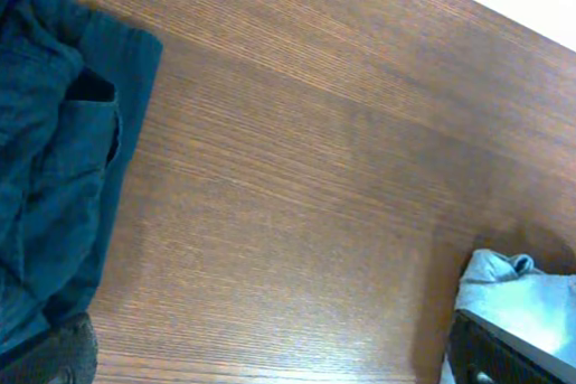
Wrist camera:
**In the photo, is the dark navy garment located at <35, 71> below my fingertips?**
No.

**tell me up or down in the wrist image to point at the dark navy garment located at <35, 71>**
Up.

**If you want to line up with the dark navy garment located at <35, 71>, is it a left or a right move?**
Left.

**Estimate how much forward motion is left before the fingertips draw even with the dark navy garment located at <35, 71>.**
119 mm.

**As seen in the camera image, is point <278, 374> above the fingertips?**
No.

